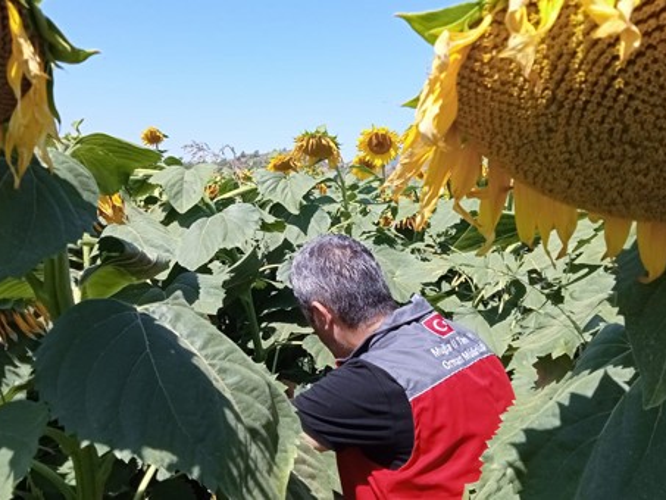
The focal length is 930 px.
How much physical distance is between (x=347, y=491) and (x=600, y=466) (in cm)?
146

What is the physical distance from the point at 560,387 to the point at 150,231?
1.03 meters

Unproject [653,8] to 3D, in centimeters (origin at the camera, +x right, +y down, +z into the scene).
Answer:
(26, -20, 77)

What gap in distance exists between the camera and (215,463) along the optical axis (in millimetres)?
1248

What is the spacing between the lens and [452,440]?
2.25 meters

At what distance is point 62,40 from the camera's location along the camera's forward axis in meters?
1.08

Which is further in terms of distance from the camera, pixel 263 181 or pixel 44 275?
pixel 263 181

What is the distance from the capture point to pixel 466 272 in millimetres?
3241

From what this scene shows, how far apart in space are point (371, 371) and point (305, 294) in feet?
1.68

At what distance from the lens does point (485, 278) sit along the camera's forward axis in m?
3.06

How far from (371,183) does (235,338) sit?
143 inches

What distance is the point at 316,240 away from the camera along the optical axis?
2.92 m

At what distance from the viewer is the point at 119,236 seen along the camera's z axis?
5.96 ft

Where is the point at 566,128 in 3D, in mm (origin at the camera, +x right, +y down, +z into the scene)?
(204, -106, 822)

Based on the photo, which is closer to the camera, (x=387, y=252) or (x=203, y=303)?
(x=203, y=303)

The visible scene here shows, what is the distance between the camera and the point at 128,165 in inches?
58.9

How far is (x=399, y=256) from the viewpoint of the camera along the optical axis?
3713mm

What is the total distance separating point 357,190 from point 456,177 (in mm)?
6090

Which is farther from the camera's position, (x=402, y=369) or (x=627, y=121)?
(x=402, y=369)

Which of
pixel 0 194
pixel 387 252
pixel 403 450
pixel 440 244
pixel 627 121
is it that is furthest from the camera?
pixel 440 244

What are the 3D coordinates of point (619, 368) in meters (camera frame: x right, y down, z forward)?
(0.37, 0.15, 1.20)

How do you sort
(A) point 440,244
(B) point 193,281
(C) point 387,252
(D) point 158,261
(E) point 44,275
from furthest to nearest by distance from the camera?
1. (A) point 440,244
2. (C) point 387,252
3. (B) point 193,281
4. (D) point 158,261
5. (E) point 44,275

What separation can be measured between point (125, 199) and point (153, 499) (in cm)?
79
